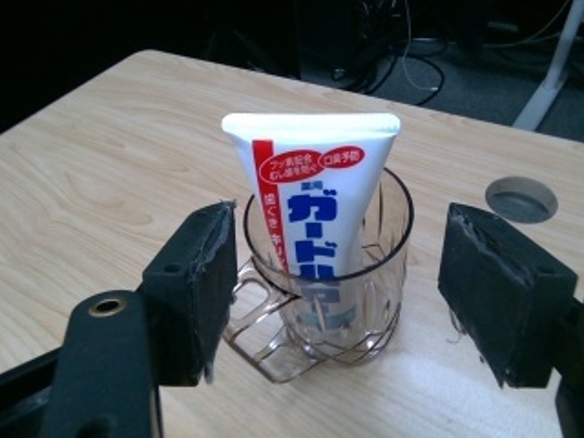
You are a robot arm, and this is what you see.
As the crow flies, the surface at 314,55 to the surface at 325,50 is 58mm.
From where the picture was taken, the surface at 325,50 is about 1619mm away.
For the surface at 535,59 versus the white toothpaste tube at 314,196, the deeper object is the surface at 535,59.
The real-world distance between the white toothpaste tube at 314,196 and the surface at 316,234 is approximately 18mm.
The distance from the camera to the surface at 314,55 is 1657mm.
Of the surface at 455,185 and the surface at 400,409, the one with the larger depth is the surface at 455,185.
